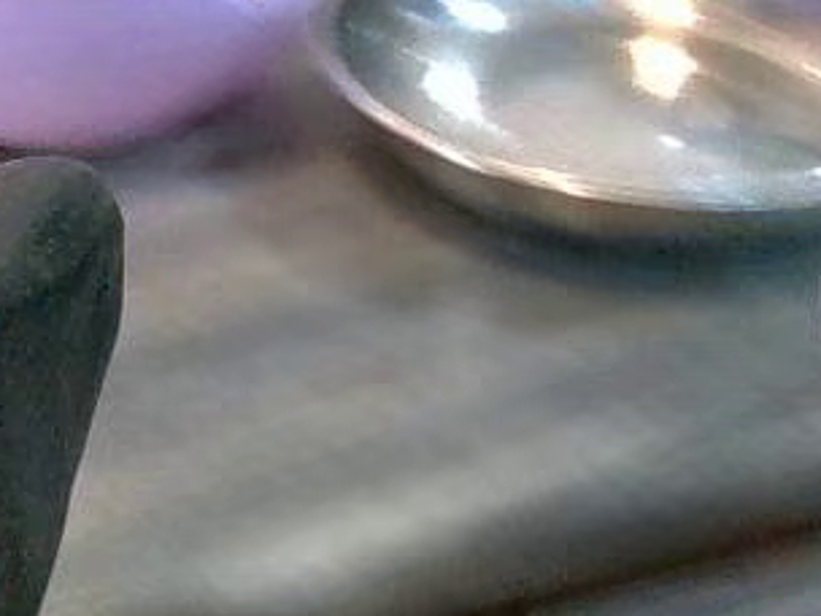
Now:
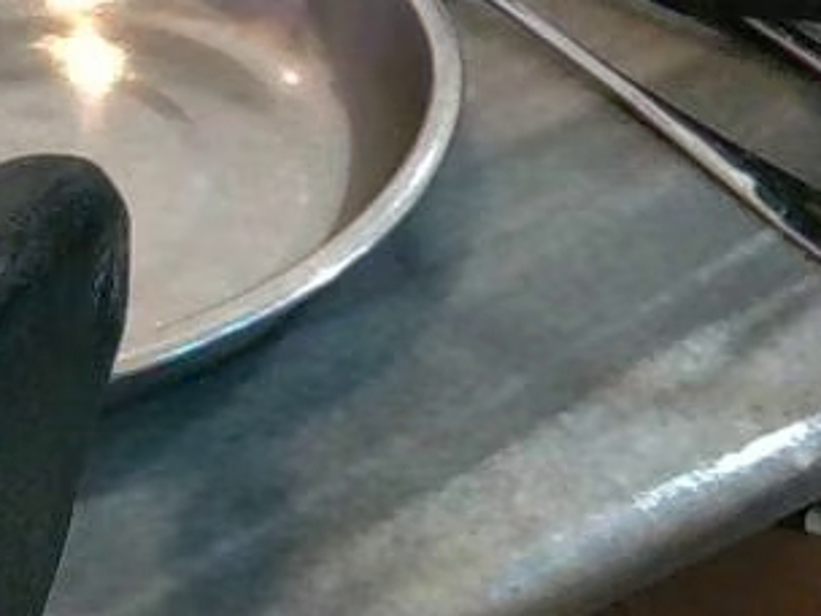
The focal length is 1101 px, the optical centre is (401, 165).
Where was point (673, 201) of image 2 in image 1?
out of view
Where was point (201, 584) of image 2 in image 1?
out of view
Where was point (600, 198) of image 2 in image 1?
out of view
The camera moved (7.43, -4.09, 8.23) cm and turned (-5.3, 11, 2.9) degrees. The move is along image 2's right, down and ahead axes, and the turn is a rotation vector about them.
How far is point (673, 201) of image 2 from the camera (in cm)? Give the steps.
In image 1: out of view, so can't triangulate
Depth by eye: about 21.8 cm
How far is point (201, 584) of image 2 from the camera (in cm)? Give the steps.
In image 1: out of view, so can't triangulate
Depth by eye: about 14.7 cm
